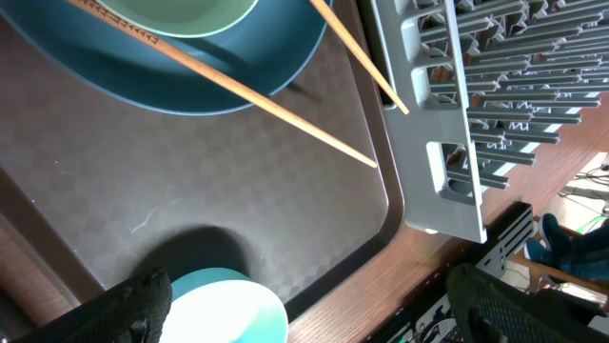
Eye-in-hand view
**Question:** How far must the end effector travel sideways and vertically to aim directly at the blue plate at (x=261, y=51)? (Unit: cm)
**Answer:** left 3.5 cm; up 5.1 cm

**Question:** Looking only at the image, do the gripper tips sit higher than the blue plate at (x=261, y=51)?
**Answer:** no

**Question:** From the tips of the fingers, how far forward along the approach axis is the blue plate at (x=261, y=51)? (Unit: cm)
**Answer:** 18.4 cm

